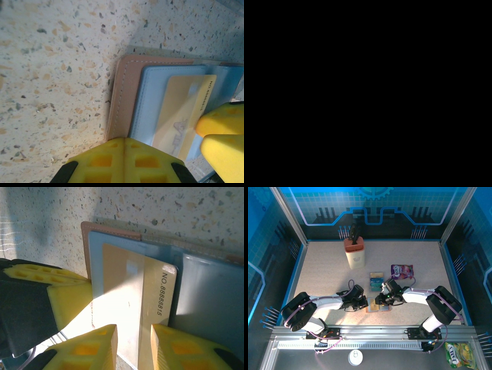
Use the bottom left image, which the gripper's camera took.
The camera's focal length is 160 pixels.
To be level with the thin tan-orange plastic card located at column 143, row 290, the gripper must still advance 0.011 m.
